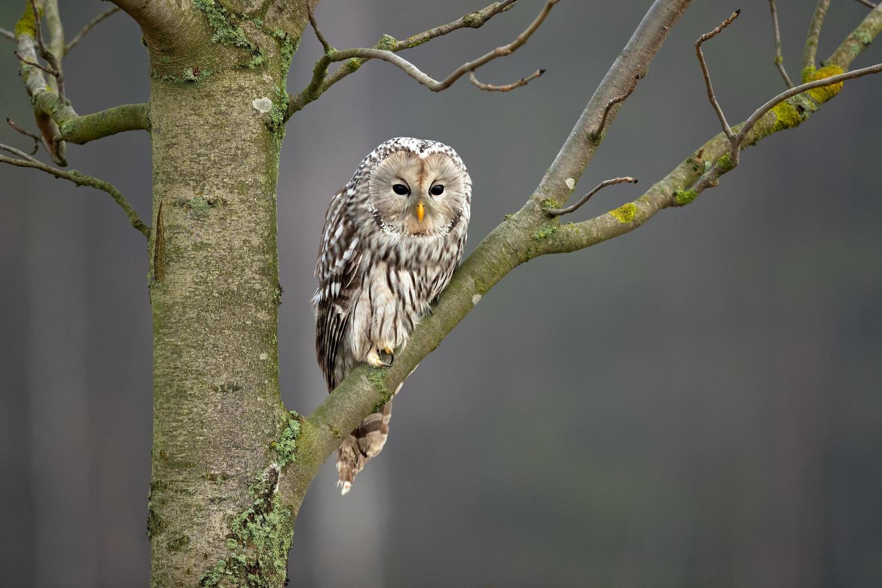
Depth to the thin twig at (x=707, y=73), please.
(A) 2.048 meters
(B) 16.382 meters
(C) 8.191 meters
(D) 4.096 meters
(A) 2.048 meters
